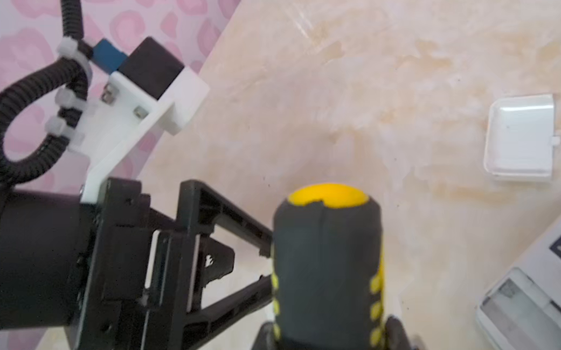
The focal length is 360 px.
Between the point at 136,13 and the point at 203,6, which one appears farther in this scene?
the point at 203,6

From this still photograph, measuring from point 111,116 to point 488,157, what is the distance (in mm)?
231

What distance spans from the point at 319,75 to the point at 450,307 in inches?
9.99

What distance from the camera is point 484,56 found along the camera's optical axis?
26.1cm

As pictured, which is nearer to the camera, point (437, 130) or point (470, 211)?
point (470, 211)

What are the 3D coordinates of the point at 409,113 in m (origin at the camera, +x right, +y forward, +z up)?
(0.107, 0.285, 0.048)

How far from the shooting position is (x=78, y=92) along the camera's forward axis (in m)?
0.20

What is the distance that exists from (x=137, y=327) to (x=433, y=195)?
7.41 inches

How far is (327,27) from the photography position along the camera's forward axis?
1.356 feet

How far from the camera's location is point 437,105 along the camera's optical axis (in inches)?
10.68

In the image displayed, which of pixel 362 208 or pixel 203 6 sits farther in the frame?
pixel 203 6

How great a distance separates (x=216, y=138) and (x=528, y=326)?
1.194 ft

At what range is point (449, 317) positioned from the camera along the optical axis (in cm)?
20.7

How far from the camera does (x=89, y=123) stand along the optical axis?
0.20 metres

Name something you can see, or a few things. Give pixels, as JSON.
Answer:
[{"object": "screwdriver", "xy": [326, 261]}]

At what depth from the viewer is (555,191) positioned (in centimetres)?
19.6

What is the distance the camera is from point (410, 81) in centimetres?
29.9

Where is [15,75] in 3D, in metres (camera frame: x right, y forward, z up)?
(-0.339, 0.508, 0.125)
